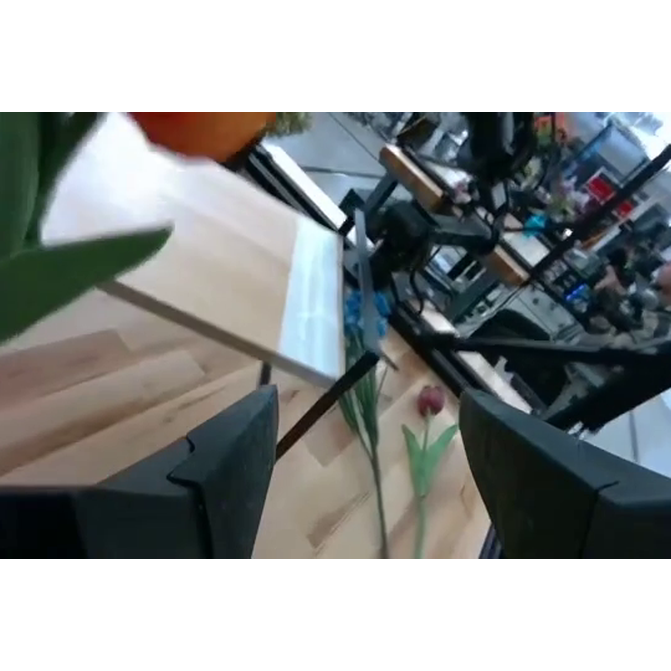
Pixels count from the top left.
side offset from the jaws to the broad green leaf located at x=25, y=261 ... 9 cm to the left
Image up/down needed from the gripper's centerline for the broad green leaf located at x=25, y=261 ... Up
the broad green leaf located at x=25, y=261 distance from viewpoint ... 10 cm
